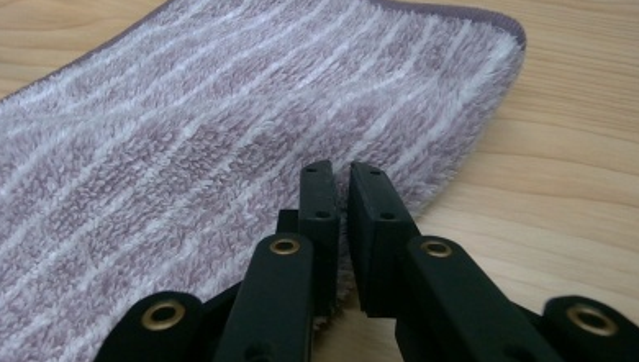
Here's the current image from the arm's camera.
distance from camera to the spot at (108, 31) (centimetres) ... 16.6
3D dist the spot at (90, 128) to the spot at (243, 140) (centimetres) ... 5.1
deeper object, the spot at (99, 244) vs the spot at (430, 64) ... spot at (430, 64)
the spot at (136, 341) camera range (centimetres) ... 4.7
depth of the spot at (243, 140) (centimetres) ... 10.6
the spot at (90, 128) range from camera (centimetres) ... 11.2
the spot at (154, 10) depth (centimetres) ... 15.2
